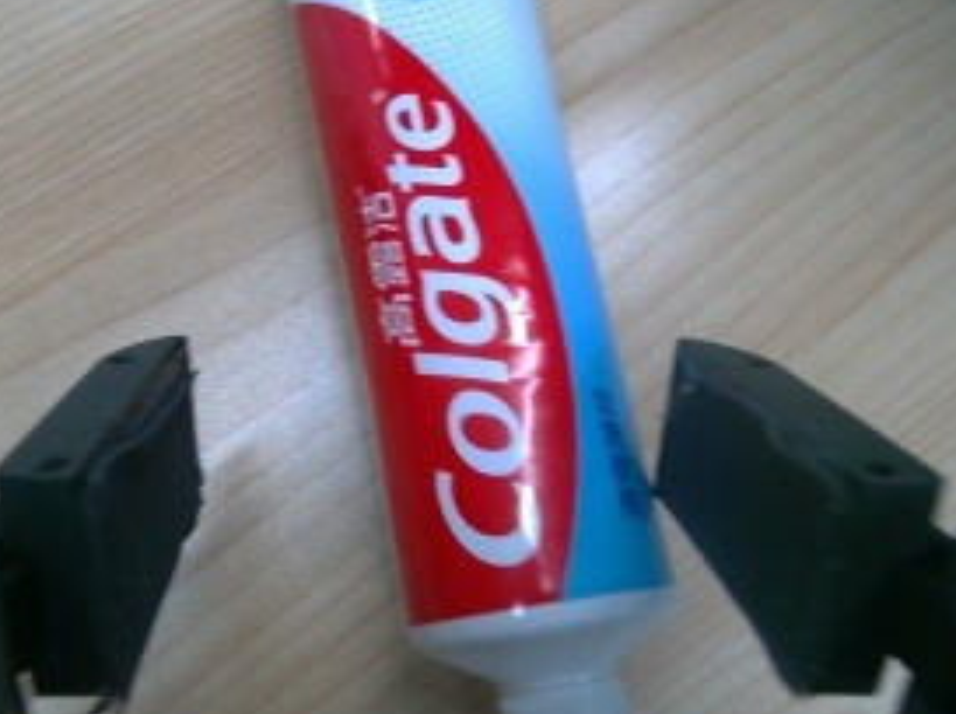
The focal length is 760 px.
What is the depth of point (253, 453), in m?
0.132
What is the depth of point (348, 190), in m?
0.118
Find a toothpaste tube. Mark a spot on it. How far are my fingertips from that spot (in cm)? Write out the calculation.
Where the fingertips would meet: pixel (449, 416), depth ≈ 11.2 cm
Toothpaste tube: pixel (520, 491), depth ≈ 10.2 cm
Ahead = object depth - fingertip depth = 10.2 - 11.2 = -1.0 cm
Right of the fingertips ≈ 0.9 cm
Down from the fingertips ≈ 1.0 cm
Total distance = sqrt(ahead^2 + right^2 + down^2) = sqrt((-1.0)^2 + 0.9^2 + 1.0^2) = 1.7 cm
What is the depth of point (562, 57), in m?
0.153
